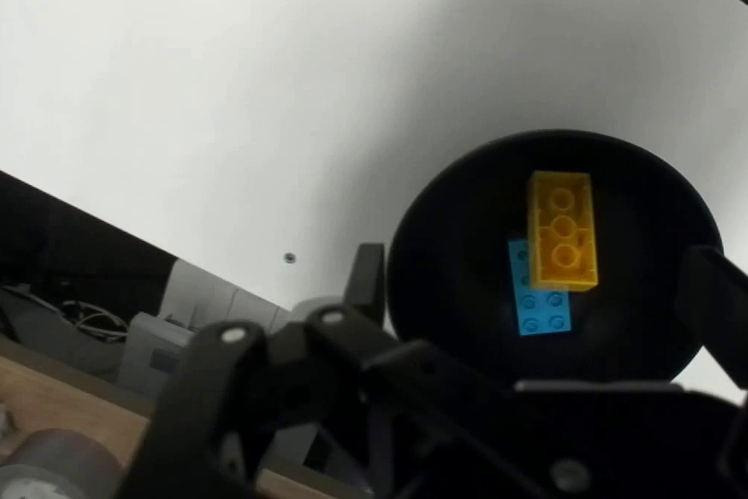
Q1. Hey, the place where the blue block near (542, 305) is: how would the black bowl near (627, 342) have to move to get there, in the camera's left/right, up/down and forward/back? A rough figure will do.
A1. 5 cm to the left, 2 cm up, 1 cm forward

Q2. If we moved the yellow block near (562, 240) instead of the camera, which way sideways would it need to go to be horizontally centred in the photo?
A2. left

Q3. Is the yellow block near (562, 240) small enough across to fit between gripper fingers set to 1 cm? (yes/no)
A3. no

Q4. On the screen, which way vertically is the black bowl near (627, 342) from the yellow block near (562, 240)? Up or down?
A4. down

